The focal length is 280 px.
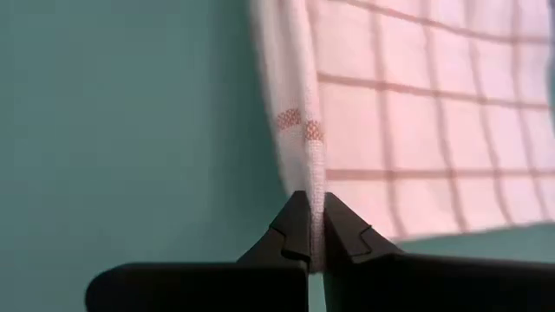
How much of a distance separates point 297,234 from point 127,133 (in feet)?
0.45

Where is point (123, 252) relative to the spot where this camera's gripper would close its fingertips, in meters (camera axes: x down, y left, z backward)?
(0.034, 0.097, -0.046)

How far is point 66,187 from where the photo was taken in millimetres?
150

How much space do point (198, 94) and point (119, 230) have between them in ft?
0.31

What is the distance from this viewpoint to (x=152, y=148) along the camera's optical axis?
16.8cm

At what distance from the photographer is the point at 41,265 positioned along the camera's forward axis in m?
0.14

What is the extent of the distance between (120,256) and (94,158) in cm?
5.7

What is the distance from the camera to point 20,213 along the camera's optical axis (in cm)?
14.2

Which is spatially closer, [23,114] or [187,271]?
[187,271]

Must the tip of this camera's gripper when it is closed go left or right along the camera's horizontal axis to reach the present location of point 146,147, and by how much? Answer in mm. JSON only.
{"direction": "left", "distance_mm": 90}

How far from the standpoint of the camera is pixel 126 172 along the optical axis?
16.1 cm

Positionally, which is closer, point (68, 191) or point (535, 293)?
point (535, 293)

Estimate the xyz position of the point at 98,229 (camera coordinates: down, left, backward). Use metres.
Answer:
(0.039, 0.099, -0.153)

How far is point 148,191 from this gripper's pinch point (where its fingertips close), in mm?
103

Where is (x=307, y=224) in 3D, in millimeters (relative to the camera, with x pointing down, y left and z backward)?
(19, -8, -78)

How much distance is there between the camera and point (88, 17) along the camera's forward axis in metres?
0.16

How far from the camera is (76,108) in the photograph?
15.5 centimetres

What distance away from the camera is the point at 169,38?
181 mm

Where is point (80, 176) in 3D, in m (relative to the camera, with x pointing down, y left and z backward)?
(0.010, 0.109, -0.153)

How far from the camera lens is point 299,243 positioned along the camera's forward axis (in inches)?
2.61

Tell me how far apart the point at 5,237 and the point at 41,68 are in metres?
0.09

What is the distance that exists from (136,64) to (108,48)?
1.7 cm

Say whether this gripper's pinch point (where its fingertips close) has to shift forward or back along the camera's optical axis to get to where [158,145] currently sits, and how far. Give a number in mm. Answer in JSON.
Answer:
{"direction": "forward", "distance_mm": 60}
